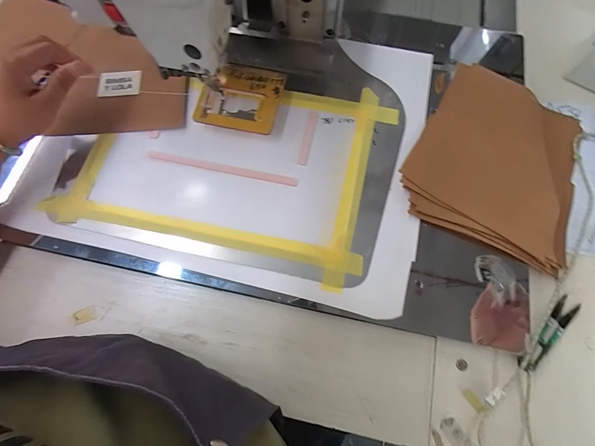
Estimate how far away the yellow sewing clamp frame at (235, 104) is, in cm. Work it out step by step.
Opposite edges: (202, 89), (280, 103)
Actual span: about 10.5 cm
Span in the image = sqrt((280 - 202)^2 + (103 - 89)^2) = 79 px
Focal length: about 280 px
Depth = focal length * actual span / span in the image = 280 * 10.5 / 79 = 37.2 cm
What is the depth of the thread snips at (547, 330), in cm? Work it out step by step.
Opposite edges: (567, 295), (518, 365)
Actual span: about 9.4 cm
Span in the image = sqrt((567 - 518)^2 + (365 - 295)^2) = 85 px
Depth = focal length * actual span / span in the image = 280 * 9.4 / 85 = 31.0 cm
